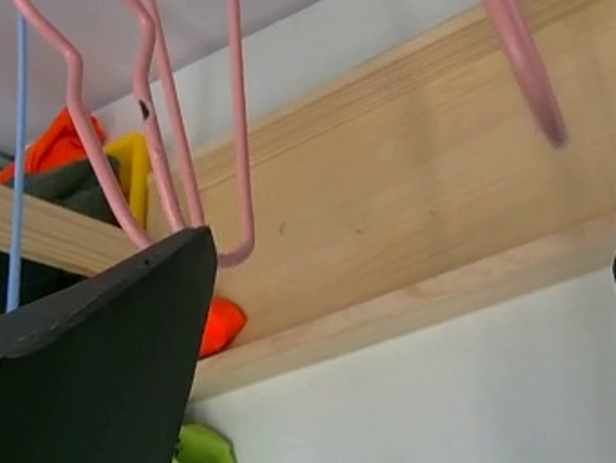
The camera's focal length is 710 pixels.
Work out which of the spot at pixel (x=94, y=297) and the spot at pixel (x=425, y=17) is closer to the camera.
A) the spot at pixel (x=425, y=17)
B) the spot at pixel (x=94, y=297)
-> B)
depth from camera for the spot at pixel (x=356, y=301)
A) 119 inches
B) 54 inches
C) 25 inches
-> C)
depth from camera for the spot at pixel (x=91, y=362)
Roughly is fine.
-> 4 inches.
